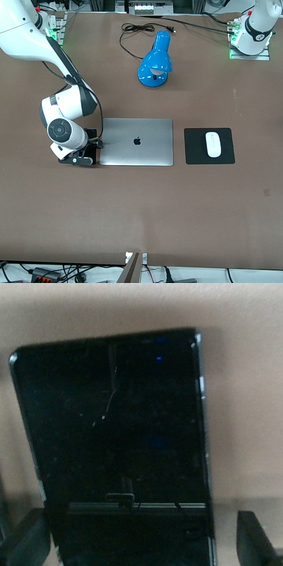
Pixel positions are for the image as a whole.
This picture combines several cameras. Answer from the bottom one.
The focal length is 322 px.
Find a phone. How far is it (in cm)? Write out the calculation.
Position in the image: (118, 451)
Edges: (36, 475), (208, 462)
Size in the image = sqrt((208 - 36)^2 + (475 - 462)^2) = 172 px
Real size ≈ 7.0 cm
Depth = focal length * real size / size in the image = 322 * 7.0 / 172 = 13.1 cm
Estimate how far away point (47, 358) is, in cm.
11.5
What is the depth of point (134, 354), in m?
0.114
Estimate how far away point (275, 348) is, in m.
0.127
